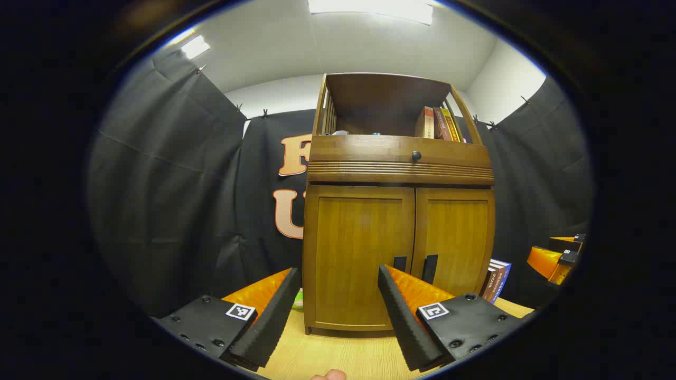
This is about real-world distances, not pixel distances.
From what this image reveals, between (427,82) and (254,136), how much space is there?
3.965 feet

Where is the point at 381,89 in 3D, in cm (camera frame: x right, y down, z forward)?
(21.7, -57.4, 66.1)

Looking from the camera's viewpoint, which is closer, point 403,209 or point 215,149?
point 403,209

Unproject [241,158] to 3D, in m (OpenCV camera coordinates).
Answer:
(-0.679, -0.281, 1.042)

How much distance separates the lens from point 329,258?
405mm

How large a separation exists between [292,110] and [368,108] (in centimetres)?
69.3

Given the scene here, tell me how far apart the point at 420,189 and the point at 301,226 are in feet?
2.412

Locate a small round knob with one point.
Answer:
(416, 155)

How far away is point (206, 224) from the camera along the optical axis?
27.19 inches

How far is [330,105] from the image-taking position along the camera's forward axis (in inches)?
28.36

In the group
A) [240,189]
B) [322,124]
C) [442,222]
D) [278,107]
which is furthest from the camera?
[278,107]

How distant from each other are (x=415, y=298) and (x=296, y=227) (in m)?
0.939

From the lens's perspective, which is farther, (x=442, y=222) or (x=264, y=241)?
(x=264, y=241)

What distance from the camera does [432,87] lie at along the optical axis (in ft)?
1.837

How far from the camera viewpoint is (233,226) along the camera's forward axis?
894 millimetres

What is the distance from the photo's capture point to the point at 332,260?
1.325 ft

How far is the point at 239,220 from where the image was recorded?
947 mm

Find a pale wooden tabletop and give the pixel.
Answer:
(338,353)

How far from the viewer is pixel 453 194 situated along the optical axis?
0.383m
